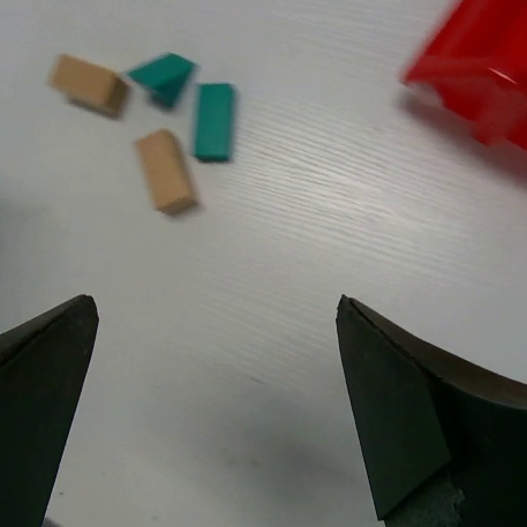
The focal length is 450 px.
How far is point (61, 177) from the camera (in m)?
0.34
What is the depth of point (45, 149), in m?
0.35
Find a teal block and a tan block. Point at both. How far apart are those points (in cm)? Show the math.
Teal block: at (216, 106), depth ≈ 30.1 cm
Tan block: at (159, 149), depth ≈ 29.6 cm
Gap in the image plane ≈ 4.7 cm
Depth gap = 30.1 - 29.6 = 0.5 cm
Straight-line distance = √(gap in the image plane² + depth gap²) = √(4.7² + 0.5²) = 4.7 cm
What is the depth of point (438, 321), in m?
0.27
